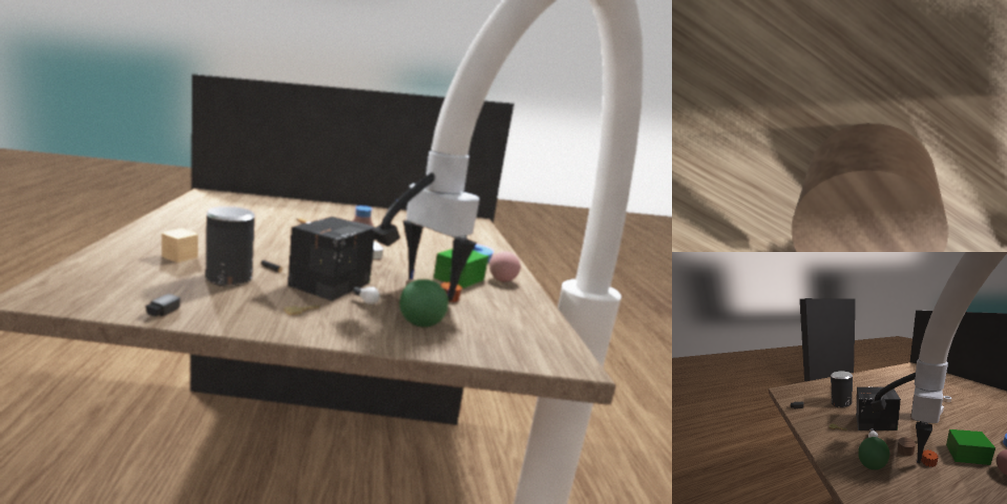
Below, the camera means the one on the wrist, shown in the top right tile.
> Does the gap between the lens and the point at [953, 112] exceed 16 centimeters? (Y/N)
N
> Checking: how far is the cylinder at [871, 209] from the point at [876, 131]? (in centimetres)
The distance from the cylinder at [871, 209] to the point at [876, 131] is 2.3 centimeters.
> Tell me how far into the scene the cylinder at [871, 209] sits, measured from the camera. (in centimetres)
From the viewpoint of this photo, the cylinder at [871, 209] is 9.0 centimeters away.
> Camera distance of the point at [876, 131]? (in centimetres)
The distance between the lens and the point at [876, 131] is 10.3 centimeters.
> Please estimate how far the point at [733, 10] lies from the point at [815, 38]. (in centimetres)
In the real scene, the point at [733, 10] and the point at [815, 38] are separated by 2.1 centimeters, point to point.
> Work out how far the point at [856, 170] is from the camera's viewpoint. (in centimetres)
From where the picture was taken, the point at [856, 170] is about 8.6 centimeters away.
